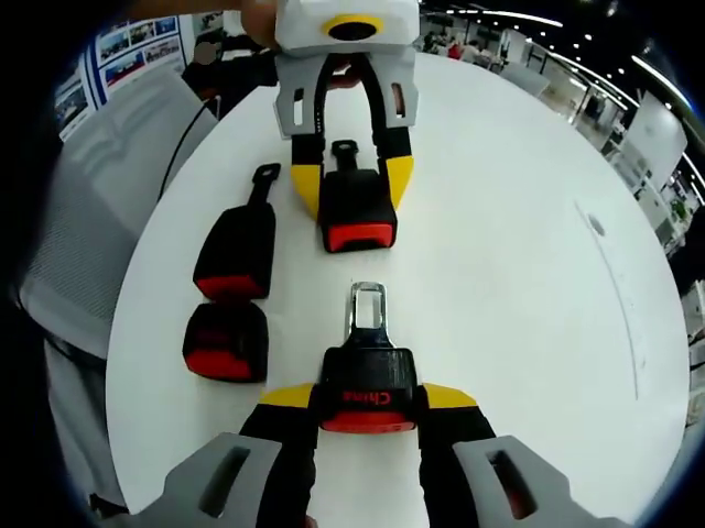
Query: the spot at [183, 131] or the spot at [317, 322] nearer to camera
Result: the spot at [317, 322]
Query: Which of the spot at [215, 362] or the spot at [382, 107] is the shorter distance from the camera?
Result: the spot at [215, 362]
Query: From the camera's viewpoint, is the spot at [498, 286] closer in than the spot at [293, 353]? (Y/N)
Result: N
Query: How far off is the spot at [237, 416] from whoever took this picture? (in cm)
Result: about 11.7 cm
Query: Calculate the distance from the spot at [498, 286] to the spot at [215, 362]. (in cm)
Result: about 20.6 cm
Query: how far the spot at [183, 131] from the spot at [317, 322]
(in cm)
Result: about 42.8 cm
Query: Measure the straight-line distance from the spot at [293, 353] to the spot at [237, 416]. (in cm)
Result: about 6.1 cm
